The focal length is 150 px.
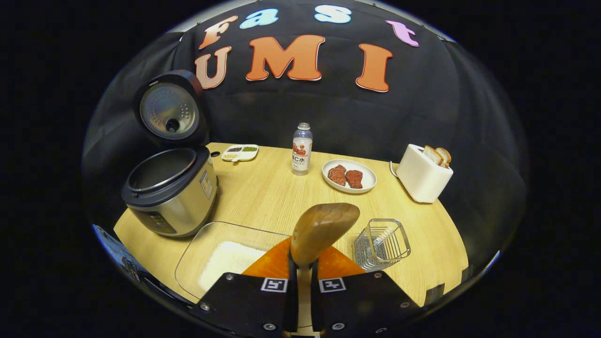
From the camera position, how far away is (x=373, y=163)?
2.066 feet

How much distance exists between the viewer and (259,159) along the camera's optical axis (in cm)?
61.5

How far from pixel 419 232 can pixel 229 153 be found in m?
0.79

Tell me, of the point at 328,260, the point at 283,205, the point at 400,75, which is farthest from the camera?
the point at 400,75

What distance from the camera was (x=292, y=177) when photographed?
0.51 metres

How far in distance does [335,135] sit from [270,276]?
2.250 ft

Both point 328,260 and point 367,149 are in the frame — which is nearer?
point 328,260

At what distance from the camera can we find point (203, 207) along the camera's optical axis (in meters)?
0.26

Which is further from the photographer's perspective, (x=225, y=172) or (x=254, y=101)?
(x=254, y=101)

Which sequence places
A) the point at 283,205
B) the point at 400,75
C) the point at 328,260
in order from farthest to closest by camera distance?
the point at 400,75 → the point at 283,205 → the point at 328,260

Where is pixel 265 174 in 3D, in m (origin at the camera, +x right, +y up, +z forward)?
(-0.126, -0.012, 0.513)

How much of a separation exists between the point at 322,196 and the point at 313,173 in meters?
0.13

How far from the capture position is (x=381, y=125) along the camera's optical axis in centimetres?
60.2

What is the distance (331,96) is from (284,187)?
0.47 metres

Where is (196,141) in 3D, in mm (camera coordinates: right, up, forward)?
(-267, 89, 309)

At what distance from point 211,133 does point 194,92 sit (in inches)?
27.86

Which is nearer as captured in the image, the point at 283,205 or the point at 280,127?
the point at 283,205

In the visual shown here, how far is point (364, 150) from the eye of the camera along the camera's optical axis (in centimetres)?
69.4

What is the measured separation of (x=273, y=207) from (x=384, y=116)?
63.2 centimetres

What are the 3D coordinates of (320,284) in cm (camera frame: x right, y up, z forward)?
(1.1, -7.0, 6.0)

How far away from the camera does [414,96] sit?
1.555 ft

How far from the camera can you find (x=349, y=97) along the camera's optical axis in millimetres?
562

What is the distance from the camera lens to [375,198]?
42.1 cm
